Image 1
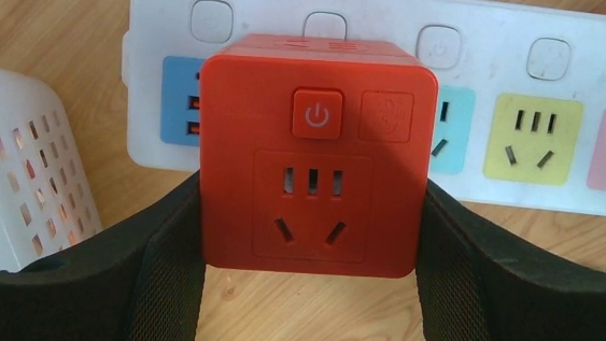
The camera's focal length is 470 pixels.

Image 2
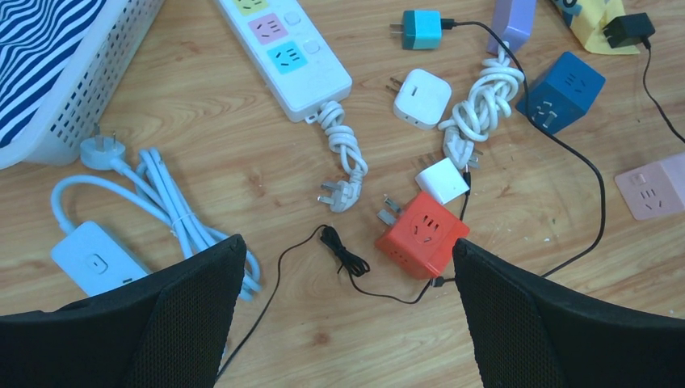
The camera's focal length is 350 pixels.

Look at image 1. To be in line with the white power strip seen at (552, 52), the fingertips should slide 8.7 centimetres right.
